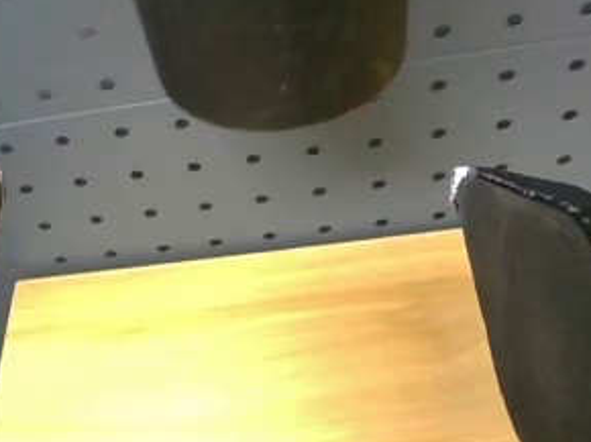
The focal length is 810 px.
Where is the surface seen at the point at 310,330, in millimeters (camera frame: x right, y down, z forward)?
(5, 45, 348)

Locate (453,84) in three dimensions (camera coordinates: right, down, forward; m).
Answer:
(0.059, -0.052, 0.312)

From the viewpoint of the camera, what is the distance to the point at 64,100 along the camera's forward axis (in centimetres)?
31.1

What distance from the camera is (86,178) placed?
34.8 cm

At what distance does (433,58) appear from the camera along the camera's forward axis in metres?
0.30

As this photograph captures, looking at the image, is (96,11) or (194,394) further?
(194,394)

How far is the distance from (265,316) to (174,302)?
0.04 metres

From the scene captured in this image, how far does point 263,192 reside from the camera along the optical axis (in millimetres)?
357

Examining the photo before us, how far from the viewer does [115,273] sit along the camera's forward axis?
38.4 centimetres

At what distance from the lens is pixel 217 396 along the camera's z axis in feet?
1.10

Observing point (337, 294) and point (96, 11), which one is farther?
point (337, 294)

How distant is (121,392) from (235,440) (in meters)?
0.06

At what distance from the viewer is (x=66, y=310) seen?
1.222 ft

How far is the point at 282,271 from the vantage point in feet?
1.21

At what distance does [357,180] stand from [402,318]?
60 millimetres

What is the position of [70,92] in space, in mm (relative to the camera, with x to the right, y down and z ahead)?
(-89, -50, 307)

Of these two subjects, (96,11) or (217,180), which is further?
(217,180)

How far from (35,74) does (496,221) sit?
0.24m

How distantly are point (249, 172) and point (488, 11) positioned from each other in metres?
0.12

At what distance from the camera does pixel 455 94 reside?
31.6 cm

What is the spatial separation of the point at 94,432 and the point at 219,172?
4.72 inches
